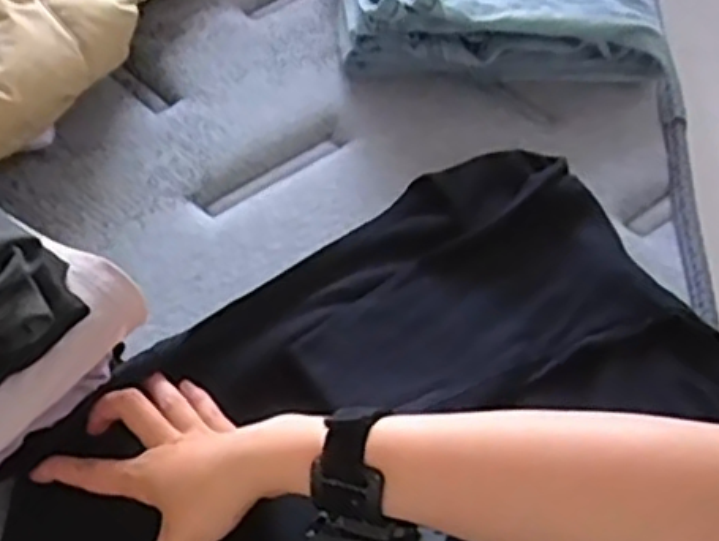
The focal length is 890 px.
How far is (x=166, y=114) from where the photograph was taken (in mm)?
726

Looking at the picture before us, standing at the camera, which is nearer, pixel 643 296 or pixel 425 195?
pixel 643 296

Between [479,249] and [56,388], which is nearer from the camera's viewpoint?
[56,388]

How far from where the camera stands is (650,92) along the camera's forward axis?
723 mm

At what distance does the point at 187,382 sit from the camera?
1.801 ft

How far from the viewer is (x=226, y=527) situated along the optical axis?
1.441 ft

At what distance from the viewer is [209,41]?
2.541 feet

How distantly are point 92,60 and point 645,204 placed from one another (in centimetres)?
41.5

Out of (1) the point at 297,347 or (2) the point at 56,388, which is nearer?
(2) the point at 56,388

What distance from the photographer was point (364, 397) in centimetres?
53.6

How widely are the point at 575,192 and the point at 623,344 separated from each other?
4.96 inches

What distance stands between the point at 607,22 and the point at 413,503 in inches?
18.08

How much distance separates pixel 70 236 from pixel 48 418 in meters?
0.175

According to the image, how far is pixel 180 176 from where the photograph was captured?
67.6 cm

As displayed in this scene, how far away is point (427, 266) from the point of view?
0.606m

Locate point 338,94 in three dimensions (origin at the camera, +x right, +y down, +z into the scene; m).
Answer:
(-0.016, -0.137, 0.736)

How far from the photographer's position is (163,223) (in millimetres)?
646

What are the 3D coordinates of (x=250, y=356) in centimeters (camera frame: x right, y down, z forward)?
(-6.8, 5.5, 55.5)

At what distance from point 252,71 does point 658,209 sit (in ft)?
1.115

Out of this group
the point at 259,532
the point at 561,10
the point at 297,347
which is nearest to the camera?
the point at 259,532

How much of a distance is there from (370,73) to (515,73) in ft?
0.379

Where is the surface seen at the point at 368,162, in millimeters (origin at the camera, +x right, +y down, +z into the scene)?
(7, -78, 682)

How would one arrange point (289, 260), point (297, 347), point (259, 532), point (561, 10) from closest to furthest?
point (259, 532) < point (297, 347) < point (289, 260) < point (561, 10)
